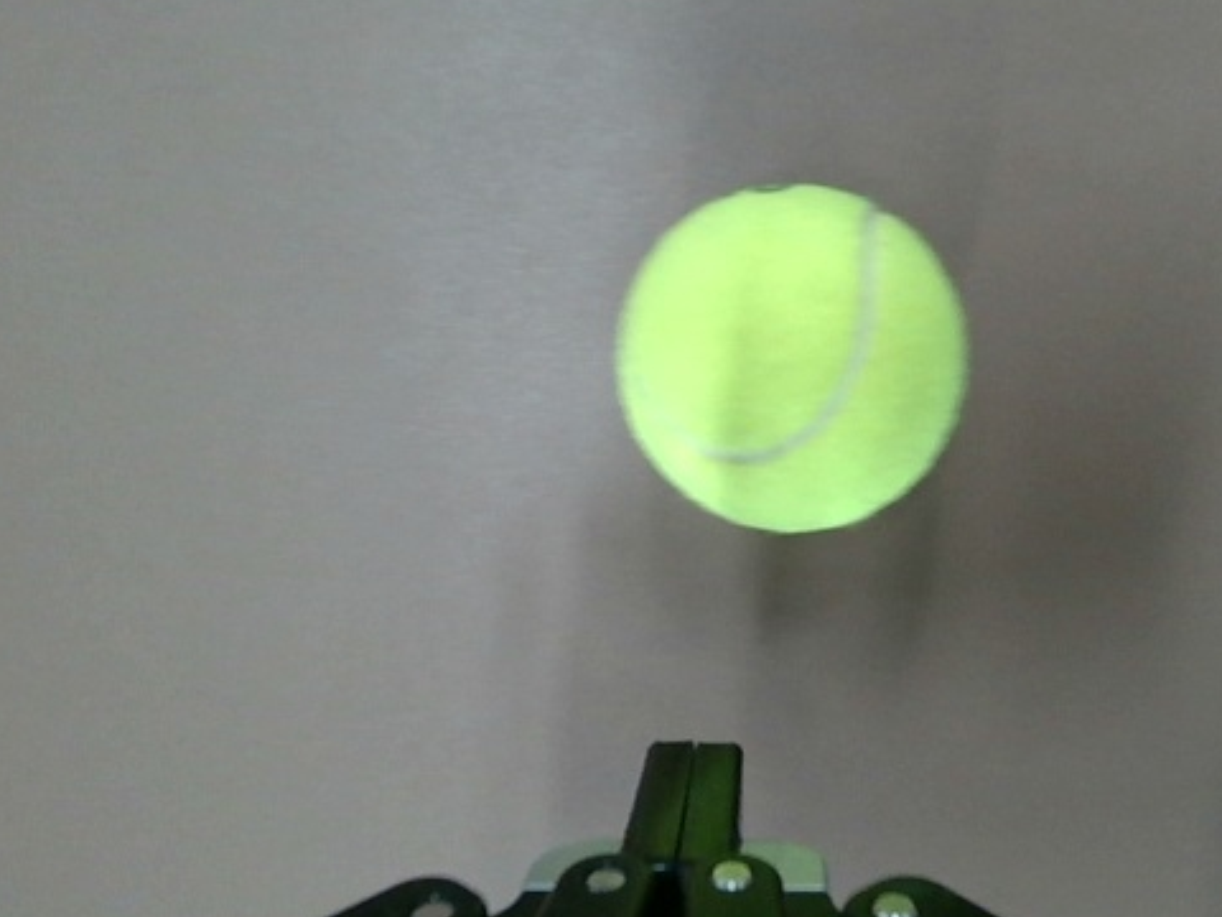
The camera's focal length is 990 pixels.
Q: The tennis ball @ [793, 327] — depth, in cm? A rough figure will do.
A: The tennis ball @ [793, 327] sits about 18 cm away.
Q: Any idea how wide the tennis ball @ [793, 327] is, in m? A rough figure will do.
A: That'd be about 0.07 m.
